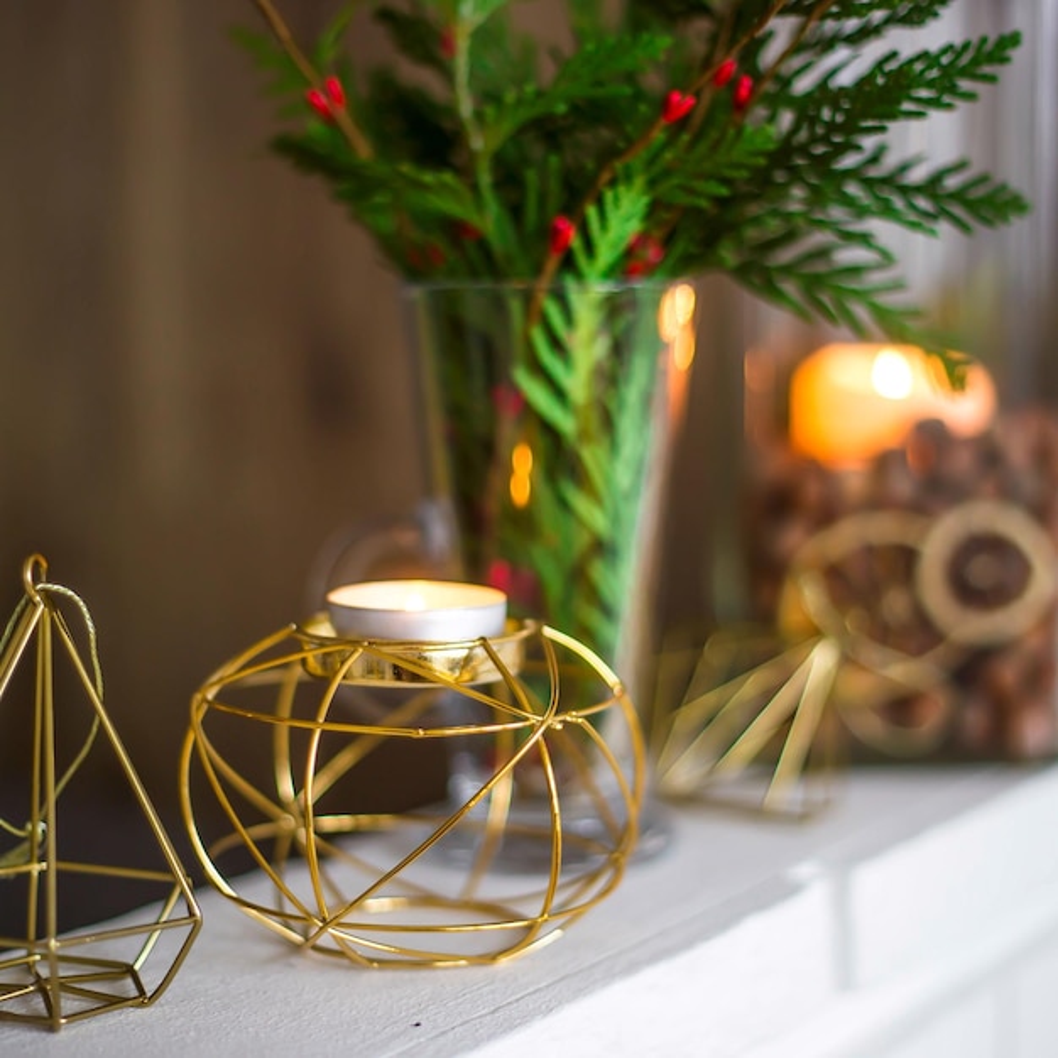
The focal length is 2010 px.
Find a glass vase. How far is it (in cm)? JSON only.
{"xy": [558, 445], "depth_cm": 51.4}
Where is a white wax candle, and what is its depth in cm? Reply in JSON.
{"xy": [418, 610], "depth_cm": 44.0}
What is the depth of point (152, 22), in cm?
62.9
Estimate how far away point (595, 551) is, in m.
0.521
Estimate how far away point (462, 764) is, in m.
0.543
